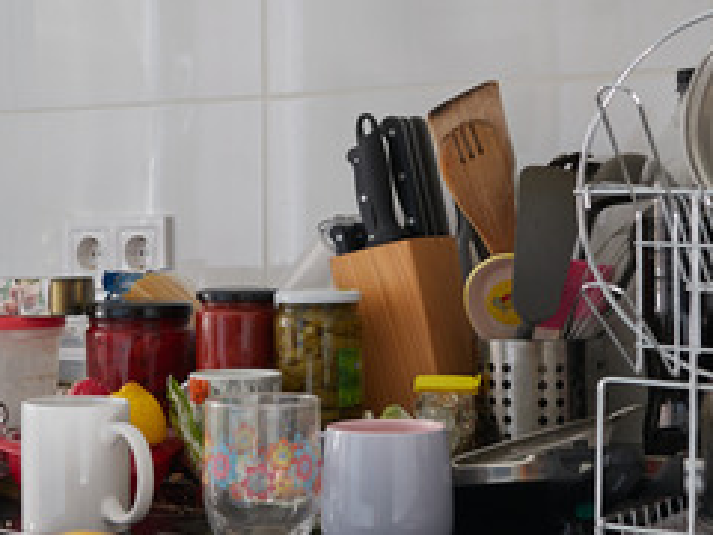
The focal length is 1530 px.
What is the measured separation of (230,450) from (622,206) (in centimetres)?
48

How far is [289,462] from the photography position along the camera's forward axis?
43.8 inches

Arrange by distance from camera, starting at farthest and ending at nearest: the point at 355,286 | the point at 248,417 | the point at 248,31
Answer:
the point at 248,31, the point at 355,286, the point at 248,417

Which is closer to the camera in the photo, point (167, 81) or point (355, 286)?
point (355, 286)

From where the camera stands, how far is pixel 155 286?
1.66m

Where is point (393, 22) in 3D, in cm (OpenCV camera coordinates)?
(4, -26, 165)

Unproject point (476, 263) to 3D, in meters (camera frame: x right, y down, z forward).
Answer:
(0.11, 0.00, 1.44)

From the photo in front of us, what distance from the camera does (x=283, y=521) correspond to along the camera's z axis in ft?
3.66

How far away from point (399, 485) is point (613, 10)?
64 cm

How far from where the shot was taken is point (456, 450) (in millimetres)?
1289

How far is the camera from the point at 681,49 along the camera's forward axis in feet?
4.85

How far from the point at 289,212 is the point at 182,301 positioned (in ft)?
0.62

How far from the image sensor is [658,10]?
58.7 inches

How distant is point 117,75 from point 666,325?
0.88m

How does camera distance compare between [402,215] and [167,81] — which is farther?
[167,81]

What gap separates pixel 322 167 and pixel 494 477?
659mm

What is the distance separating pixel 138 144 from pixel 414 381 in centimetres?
63

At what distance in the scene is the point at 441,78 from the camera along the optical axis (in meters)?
1.62

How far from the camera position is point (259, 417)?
1102mm

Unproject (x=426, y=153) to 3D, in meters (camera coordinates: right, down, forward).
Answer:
(0.07, -0.11, 1.48)

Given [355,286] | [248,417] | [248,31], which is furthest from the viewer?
[248,31]

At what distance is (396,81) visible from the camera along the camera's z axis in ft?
5.42
